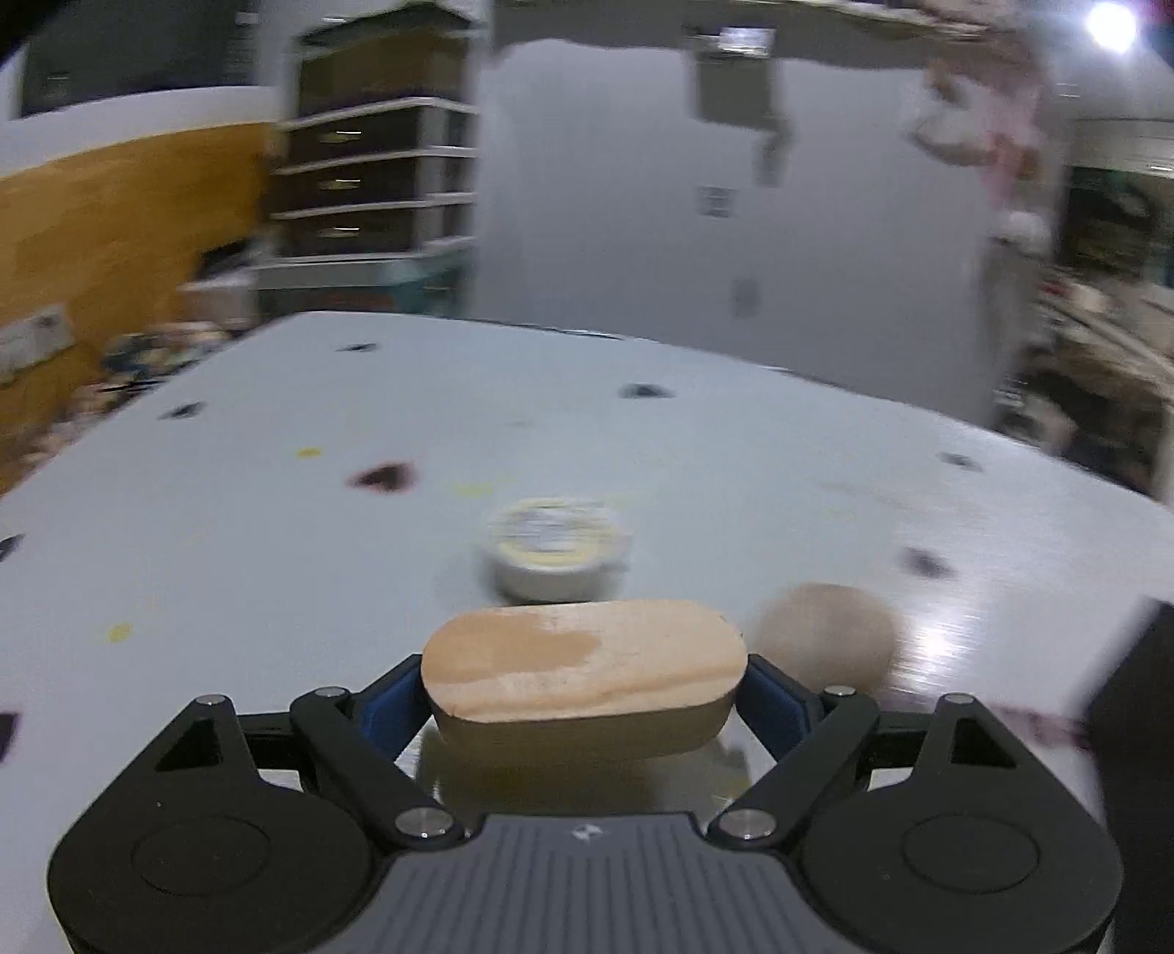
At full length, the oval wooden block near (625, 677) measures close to 2.8 inches.
